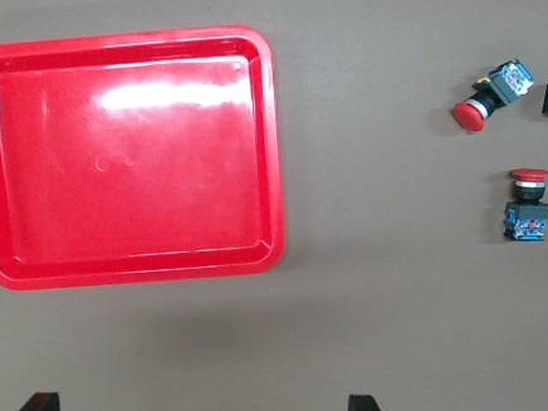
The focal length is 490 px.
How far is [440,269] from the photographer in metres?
0.579

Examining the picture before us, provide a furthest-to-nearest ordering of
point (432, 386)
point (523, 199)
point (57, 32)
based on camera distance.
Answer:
1. point (432, 386)
2. point (523, 199)
3. point (57, 32)

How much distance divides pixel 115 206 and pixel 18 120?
143 mm

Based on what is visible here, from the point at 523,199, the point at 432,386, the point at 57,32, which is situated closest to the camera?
the point at 57,32

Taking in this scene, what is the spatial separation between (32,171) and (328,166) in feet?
1.093

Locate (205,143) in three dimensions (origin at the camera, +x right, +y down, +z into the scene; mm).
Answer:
(-77, -68, 540)

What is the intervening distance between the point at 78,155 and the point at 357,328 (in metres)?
0.378

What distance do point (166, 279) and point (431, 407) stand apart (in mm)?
356

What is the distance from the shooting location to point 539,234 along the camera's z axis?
55.5 centimetres

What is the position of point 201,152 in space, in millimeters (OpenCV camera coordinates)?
(-81, -58, 541)

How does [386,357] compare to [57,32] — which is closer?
[57,32]

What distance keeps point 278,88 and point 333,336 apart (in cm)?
29.2

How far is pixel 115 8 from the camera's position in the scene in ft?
1.700

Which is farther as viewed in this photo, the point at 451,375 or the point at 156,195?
the point at 451,375

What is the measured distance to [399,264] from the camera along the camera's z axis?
0.574 metres

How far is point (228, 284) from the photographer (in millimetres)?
559

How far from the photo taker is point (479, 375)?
0.596 metres

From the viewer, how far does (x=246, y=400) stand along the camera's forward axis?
576mm

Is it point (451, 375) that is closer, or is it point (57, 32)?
point (57, 32)

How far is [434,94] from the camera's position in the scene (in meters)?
0.557

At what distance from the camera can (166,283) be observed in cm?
55.4

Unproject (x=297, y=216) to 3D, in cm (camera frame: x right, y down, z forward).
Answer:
(2.5, 1.3, 55.8)

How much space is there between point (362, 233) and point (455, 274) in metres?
0.121
